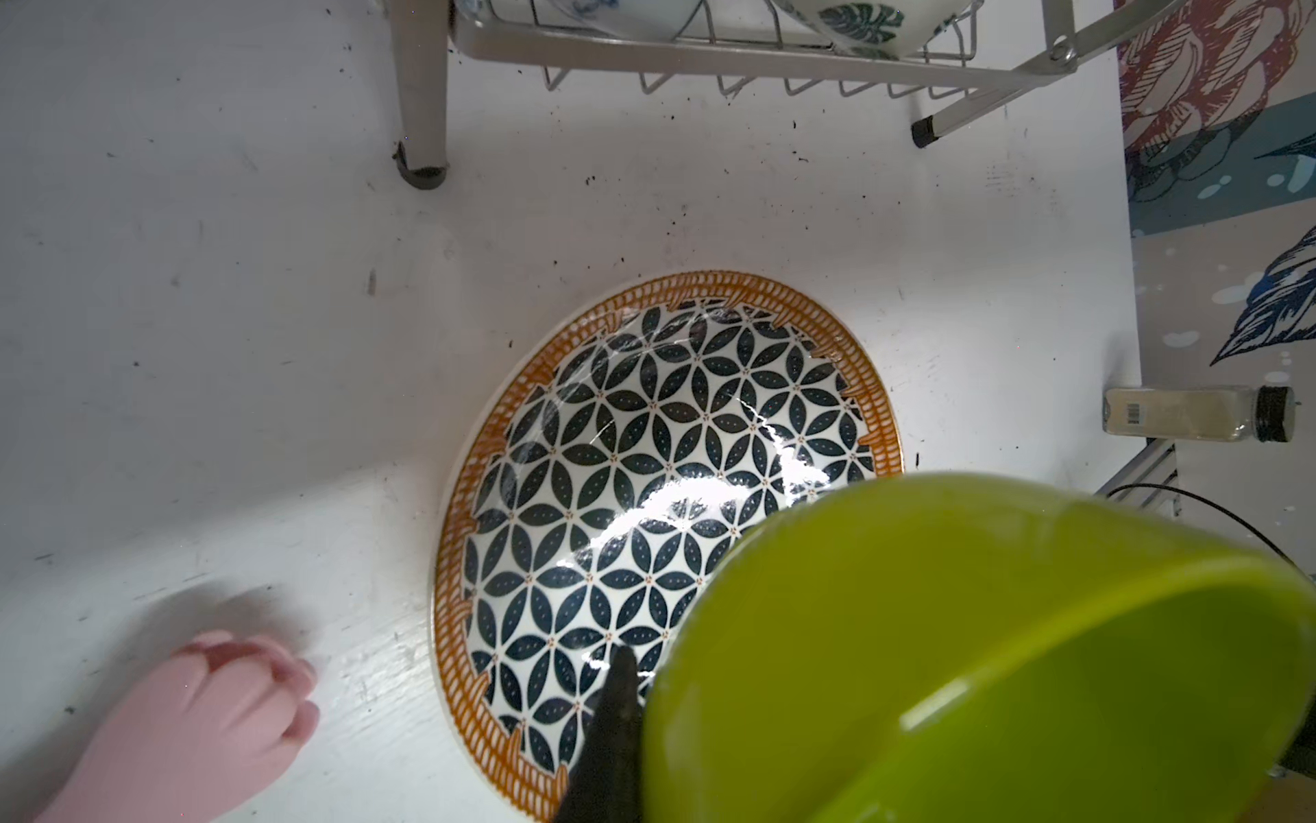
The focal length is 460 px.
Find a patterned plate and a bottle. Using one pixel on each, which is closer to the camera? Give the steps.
Patterned plate: pixel (696, 407), depth ≈ 20.1 cm
Bottle: pixel (1190, 418), depth ≈ 40.0 cm
Comparison: 20.1 < 40.0
Closer to the camera: patterned plate
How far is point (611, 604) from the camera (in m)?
0.191
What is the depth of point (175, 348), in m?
0.141
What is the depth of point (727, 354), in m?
0.198
